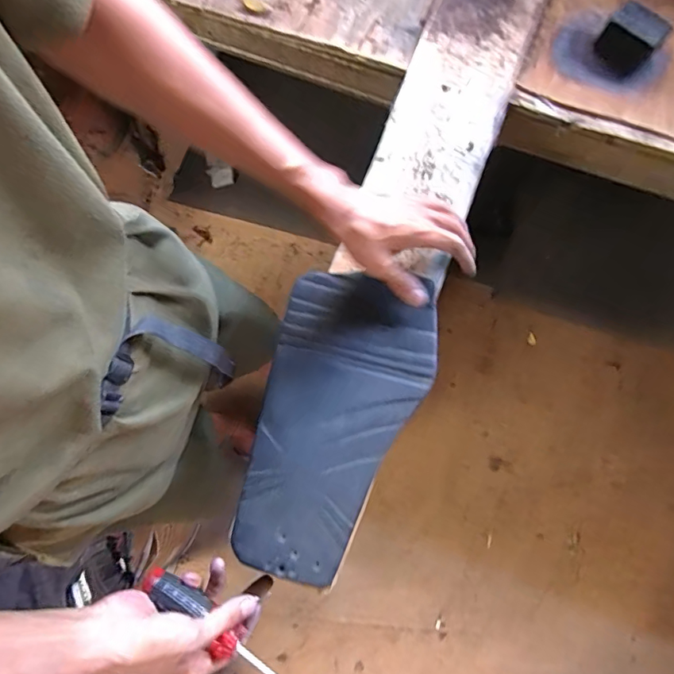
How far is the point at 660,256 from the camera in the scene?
133.4 centimetres

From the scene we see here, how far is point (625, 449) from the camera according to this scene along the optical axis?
4.568 feet

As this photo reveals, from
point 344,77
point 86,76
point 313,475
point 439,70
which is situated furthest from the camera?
point 344,77

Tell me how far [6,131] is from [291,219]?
1287mm

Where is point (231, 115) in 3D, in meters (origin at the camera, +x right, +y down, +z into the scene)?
(-0.082, -0.171, 0.371)

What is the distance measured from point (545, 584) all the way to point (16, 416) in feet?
4.71

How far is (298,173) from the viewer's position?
0.40 m

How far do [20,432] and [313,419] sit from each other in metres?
0.27

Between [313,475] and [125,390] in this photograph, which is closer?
[125,390]

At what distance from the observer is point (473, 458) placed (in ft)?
4.50

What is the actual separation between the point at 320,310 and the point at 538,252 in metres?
1.07

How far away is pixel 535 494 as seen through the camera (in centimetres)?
136.1

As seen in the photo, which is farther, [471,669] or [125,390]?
[471,669]

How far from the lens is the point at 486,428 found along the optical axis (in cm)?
138.8

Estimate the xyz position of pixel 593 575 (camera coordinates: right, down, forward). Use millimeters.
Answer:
(712, 662, 1332)

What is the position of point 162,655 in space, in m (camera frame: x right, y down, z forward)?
(-0.136, 0.248, 0.367)

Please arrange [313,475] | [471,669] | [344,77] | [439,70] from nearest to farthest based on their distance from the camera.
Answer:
[313,475] → [439,70] → [344,77] → [471,669]

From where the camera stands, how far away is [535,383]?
139.9 cm

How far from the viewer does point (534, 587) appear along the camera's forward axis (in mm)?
1314

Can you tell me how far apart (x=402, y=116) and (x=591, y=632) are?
1.41 m

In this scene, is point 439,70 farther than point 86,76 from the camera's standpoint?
Yes

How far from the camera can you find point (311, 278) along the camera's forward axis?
0.54 metres

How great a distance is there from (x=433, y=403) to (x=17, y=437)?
46.92 inches
